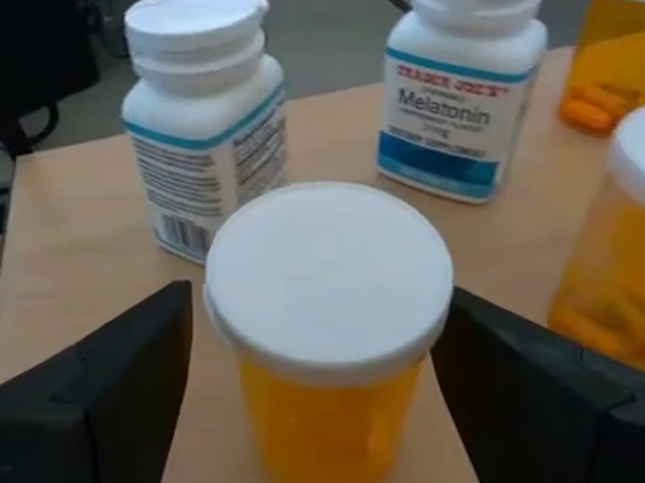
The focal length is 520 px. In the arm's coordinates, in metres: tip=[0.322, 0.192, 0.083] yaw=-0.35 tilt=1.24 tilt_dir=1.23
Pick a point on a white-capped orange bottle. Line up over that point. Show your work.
White-capped orange bottle: at (329, 328)
Where the gripper would land: (316, 309)
Gap right in the image ≈ 0.000 m
Gap up in the image ≈ -0.018 m
Image right, in the arm's axes = (cos(yaw), sin(yaw)) = (cos(-0.35), sin(-0.35)) = (0.939, -0.343)
Image up, in the arm's axes = (-sin(yaw), cos(yaw)) = (0.343, 0.939)
Move = gap right × image right + gap up × image up = 0.000 × (0.939, -0.343) + (-0.018) × (0.343, 0.939) = (-0.006, -0.017) m
Target = tip + move = (0.322, 0.192) + (-0.006, -0.017) = (0.316, 0.175) m
Length of the move = √((-0.006)² + (-0.017)²) = 0.018 m
Lined up to begin with (within 0.02 m)? 0.018 < 0.02, so yes
